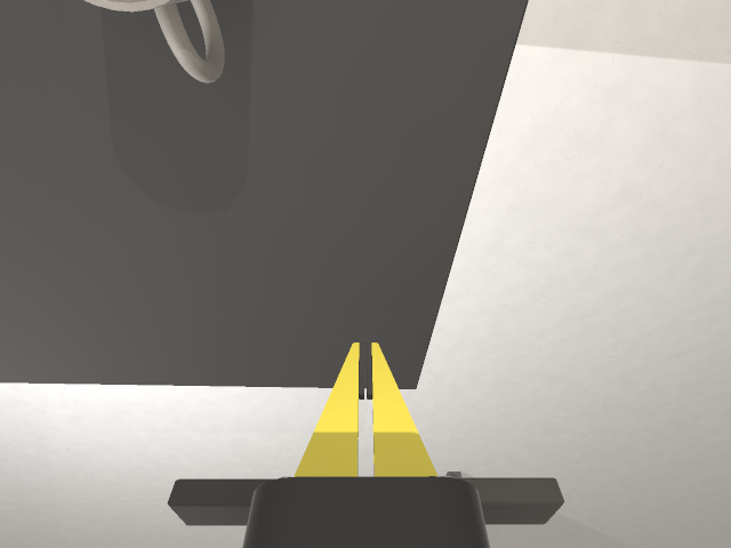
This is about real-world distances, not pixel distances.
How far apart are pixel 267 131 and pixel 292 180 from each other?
0.137 ft

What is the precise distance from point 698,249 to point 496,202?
27.37 inches

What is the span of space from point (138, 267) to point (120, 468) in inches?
84.91

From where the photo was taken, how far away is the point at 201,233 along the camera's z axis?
33.4cm

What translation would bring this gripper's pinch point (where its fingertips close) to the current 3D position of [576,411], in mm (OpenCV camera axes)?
(979, 614, 1628)

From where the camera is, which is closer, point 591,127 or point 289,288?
point 289,288

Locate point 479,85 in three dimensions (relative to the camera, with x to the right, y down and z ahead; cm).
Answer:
(8.0, -13.2, 26.6)

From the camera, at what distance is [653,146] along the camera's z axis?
95.8 cm

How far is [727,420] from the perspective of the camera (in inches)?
73.60

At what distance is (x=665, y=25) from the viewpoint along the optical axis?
79.1 cm

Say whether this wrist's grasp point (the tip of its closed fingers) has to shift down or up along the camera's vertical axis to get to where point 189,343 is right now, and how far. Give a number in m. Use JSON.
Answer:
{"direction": "down", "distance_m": 0.052}

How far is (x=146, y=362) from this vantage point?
1.454 feet

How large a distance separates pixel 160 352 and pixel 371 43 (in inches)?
15.16

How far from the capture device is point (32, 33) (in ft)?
0.777

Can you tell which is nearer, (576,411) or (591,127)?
(591,127)

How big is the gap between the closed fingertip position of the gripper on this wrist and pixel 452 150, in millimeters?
213

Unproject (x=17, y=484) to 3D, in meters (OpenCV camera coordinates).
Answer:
(-1.853, 1.123, 2.021)

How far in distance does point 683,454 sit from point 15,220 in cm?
291.0

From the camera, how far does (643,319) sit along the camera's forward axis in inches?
53.96

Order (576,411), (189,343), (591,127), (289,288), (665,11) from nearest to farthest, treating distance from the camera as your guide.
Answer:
(289,288) → (189,343) → (665,11) → (591,127) → (576,411)

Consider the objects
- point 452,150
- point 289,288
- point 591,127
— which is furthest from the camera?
point 591,127

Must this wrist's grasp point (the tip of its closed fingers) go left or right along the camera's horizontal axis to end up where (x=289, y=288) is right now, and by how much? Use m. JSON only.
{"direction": "left", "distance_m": 0.076}

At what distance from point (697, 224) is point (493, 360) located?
773mm

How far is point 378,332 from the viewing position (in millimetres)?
426

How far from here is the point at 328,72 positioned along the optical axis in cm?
25.7

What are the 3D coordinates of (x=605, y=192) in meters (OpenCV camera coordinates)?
(0.657, -0.223, 1.036)

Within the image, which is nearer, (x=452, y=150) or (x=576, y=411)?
(x=452, y=150)
